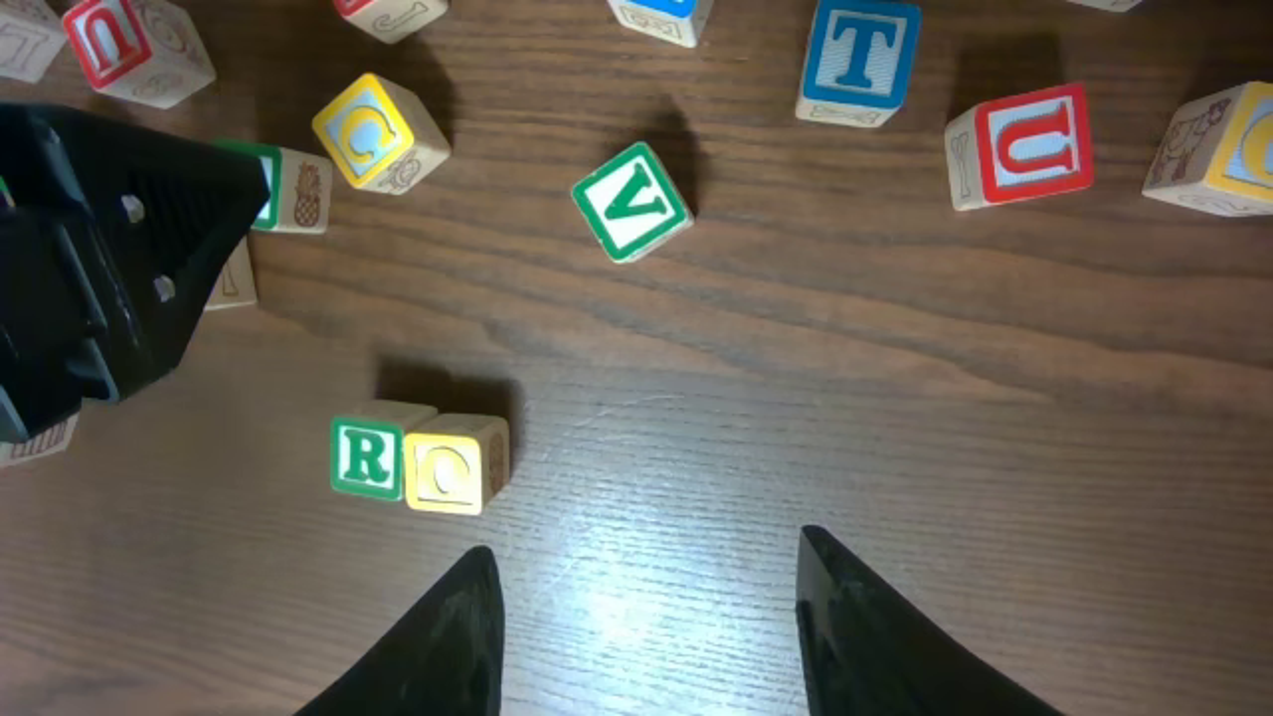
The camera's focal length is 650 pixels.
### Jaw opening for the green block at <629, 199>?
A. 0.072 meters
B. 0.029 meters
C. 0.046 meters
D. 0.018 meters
B

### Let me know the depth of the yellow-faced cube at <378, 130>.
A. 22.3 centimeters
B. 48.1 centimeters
A

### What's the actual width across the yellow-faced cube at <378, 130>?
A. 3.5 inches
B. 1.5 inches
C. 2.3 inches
B

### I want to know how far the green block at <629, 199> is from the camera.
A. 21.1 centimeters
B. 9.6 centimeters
A

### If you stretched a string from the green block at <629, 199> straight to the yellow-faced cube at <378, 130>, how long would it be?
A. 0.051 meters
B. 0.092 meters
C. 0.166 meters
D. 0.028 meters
B

